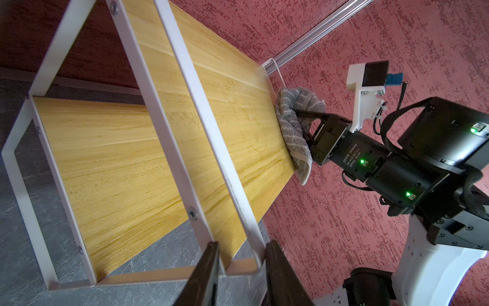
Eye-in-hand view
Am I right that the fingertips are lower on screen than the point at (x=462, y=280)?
no
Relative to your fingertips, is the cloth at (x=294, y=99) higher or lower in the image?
higher
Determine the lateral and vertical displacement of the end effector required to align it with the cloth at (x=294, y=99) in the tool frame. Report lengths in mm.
92 millimeters to the right, 29 millimeters up
